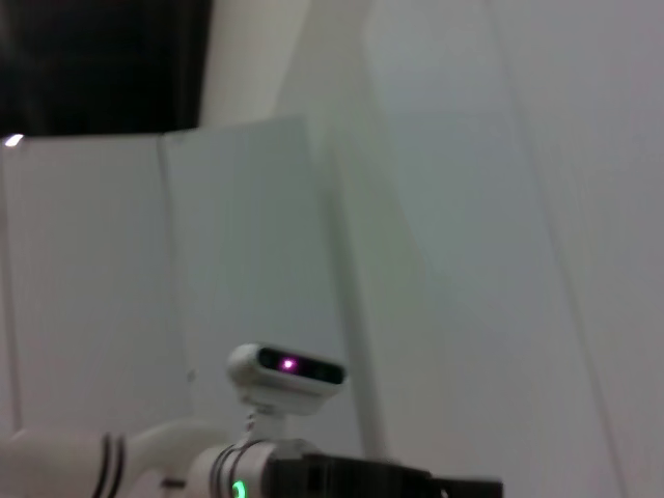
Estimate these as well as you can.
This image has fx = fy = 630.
Work out how far the spot at pixel 136,101 is from the camera's viewpoint.
A. 30.2 ft
B. 14.0 ft
Answer:
B. 14.0 ft
From the camera's point of view, which is nearer: the spot at pixel 64,104 or the spot at pixel 640,264?
A. the spot at pixel 64,104
B. the spot at pixel 640,264
Answer:
B. the spot at pixel 640,264
What's the distance from my viewpoint to the spot at pixel 579,193?
A. 1.2 ft
B. 0.6 ft
C. 2.2 ft
D. 0.3 ft
Answer:
C. 2.2 ft
For the log: distance between the spot at pixel 64,104 and the spot at pixel 640,264?
A. 50.0 ft
B. 26.5 ft
C. 14.1 ft
D. 94.3 ft
Answer:
C. 14.1 ft
Looking at this photo, is the spot at pixel 570,42 or the spot at pixel 60,144 farther from where the picture was taken?
A. the spot at pixel 570,42
B. the spot at pixel 60,144
Answer:
B. the spot at pixel 60,144
